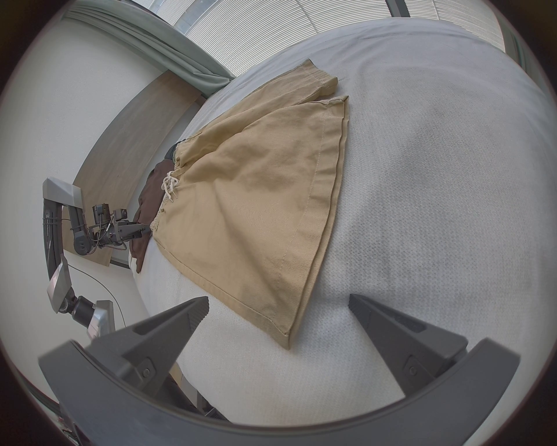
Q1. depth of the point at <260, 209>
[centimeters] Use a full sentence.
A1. The estimated depth of the point at <260, 209> from the camera is 14 cm.

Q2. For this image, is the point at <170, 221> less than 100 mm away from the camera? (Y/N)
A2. N

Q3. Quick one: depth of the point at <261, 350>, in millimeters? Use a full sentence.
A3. In this image, the depth of the point at <261, 350> is roughly 95 mm.

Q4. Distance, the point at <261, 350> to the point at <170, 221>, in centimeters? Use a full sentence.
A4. Between the point at <261, 350> and the point at <170, 221>, the distance is 29 cm.

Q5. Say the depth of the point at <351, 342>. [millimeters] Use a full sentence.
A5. In camera coordinates, the point at <351, 342> has a depth of 67 mm.

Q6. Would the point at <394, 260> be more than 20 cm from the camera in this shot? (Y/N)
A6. N

